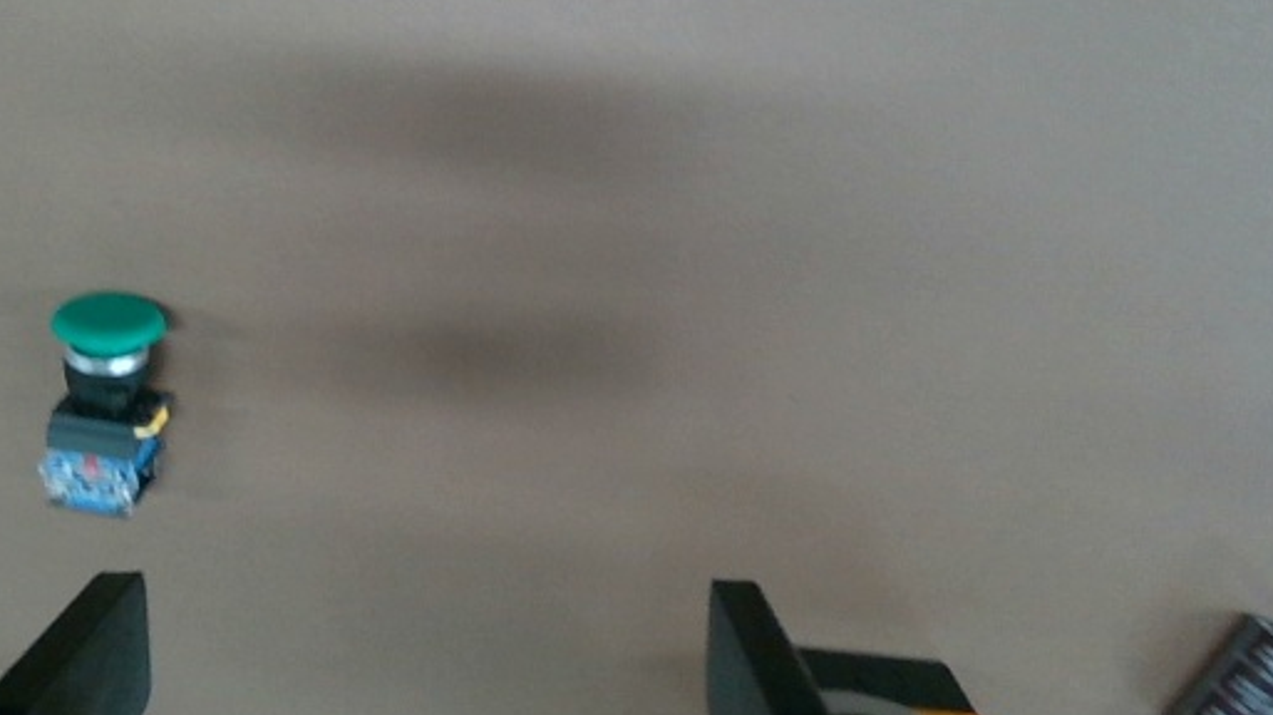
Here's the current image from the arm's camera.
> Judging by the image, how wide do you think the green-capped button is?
3.8 cm
